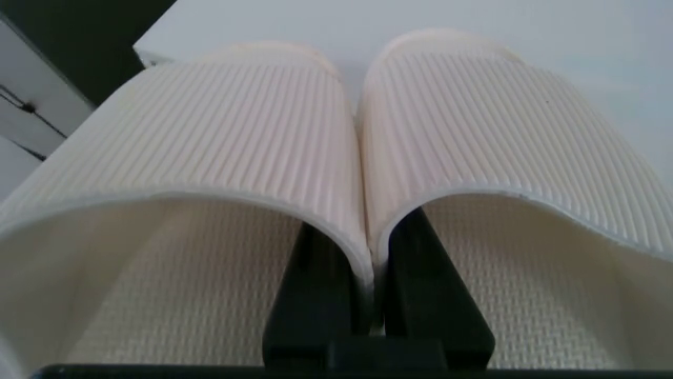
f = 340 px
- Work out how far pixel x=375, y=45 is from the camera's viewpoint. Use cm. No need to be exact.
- Roughly 34 cm.
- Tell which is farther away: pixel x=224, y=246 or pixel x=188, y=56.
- Pixel x=188, y=56.
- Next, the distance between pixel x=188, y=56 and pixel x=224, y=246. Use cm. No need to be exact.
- Roughly 27 cm.
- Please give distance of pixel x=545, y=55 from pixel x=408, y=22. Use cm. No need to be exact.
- Roughly 13 cm.
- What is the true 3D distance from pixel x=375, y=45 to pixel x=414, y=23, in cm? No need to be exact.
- Roughly 5 cm.
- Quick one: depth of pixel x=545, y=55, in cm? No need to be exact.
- Roughly 32 cm.
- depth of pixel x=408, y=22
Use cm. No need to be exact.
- Roughly 36 cm.
